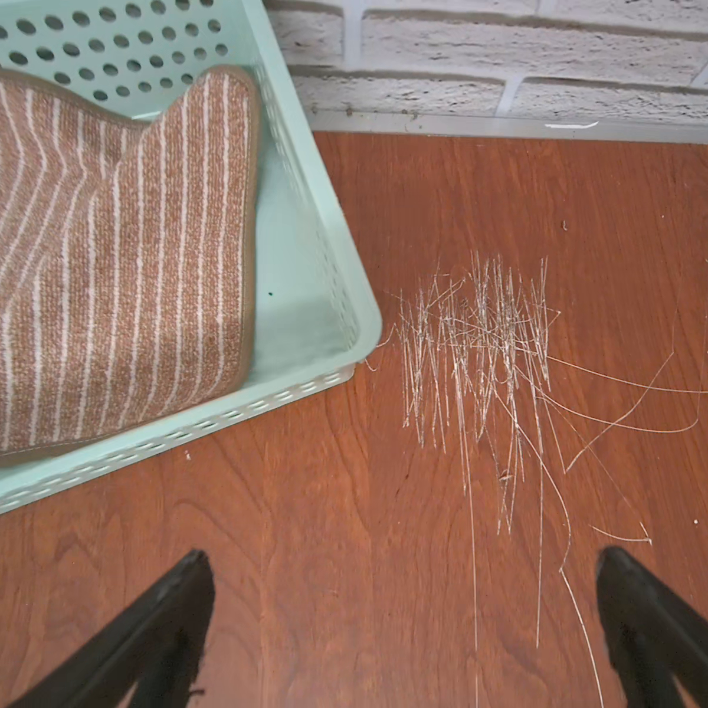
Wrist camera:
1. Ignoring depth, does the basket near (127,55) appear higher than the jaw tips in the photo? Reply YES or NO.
YES.
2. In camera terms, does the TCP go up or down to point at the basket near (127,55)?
Up.
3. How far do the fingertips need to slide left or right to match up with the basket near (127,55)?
Left 18.6 cm.
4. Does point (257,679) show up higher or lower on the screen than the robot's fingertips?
Lower.
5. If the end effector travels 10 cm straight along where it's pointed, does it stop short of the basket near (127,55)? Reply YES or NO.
YES.
